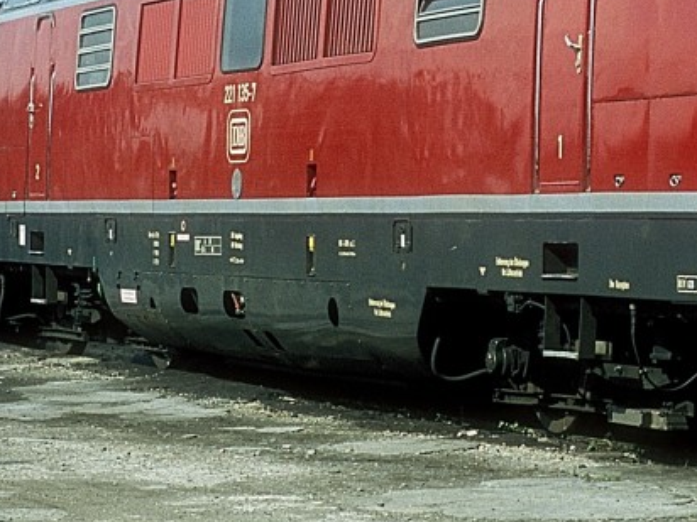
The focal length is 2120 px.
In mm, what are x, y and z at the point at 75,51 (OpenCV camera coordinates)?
(-2277, -1759, 17983)

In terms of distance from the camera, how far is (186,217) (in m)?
15.7

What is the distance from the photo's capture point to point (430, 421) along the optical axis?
1381 centimetres

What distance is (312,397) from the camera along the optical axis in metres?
15.7

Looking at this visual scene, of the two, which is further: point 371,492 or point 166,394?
point 166,394

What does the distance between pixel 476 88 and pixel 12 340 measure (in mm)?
11129

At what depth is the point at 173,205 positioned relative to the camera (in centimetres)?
1595

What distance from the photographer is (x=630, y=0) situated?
10.6 meters

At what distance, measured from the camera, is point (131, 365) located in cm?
1859

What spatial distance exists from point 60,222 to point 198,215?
2.96 m

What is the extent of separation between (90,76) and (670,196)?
27.2 ft

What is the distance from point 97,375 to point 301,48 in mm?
4467

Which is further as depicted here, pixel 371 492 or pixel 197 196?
pixel 197 196

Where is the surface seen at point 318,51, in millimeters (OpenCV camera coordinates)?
(-194, -1370, 13897)

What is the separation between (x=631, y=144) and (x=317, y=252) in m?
3.71

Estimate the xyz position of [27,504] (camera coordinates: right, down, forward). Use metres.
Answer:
(-1.52, 1.16, 10.41)

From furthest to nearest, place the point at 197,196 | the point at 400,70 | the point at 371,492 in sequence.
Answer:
1. the point at 197,196
2. the point at 400,70
3. the point at 371,492

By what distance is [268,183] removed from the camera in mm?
14513

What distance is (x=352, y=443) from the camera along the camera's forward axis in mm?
12620

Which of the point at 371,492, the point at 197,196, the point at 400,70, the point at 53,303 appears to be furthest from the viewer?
the point at 53,303

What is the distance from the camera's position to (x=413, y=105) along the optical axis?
501 inches

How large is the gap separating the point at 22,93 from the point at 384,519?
10.3 meters
